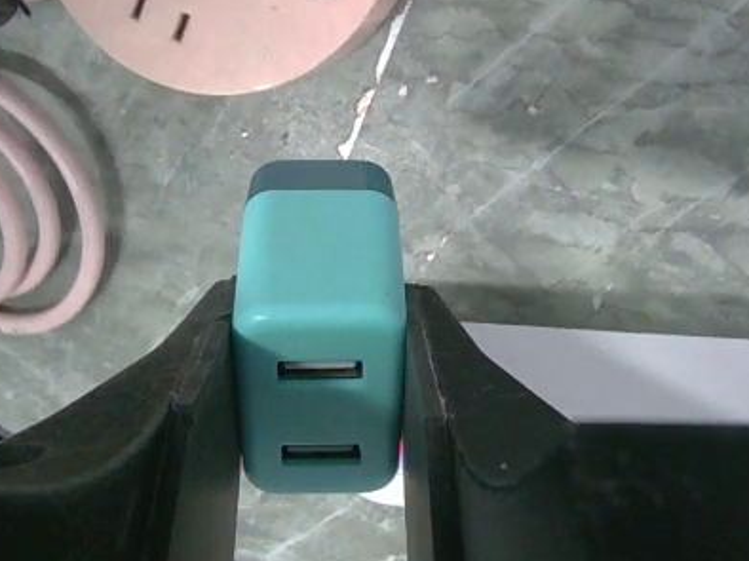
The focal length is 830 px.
measured depth of the teal USB charger plug	11.9 centimeters
physical length of the teal USB charger plug	5.5 centimeters
the teal USB charger plug est. width	2.4 centimeters
